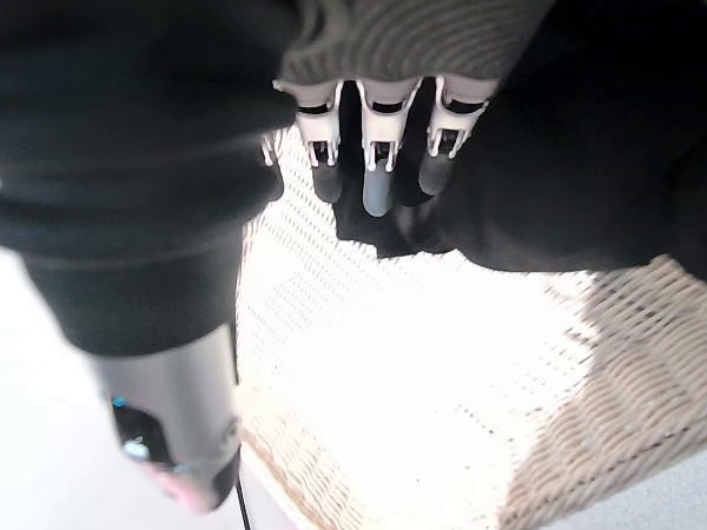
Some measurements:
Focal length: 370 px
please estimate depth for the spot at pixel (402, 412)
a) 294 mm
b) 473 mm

a

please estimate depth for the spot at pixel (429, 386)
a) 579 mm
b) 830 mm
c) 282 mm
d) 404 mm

c

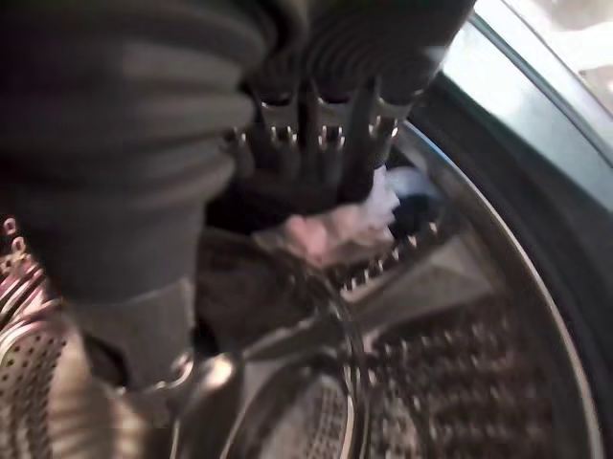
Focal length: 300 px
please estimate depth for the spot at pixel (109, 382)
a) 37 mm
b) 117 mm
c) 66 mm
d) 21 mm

b

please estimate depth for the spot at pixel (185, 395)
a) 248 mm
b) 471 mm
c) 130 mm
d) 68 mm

c

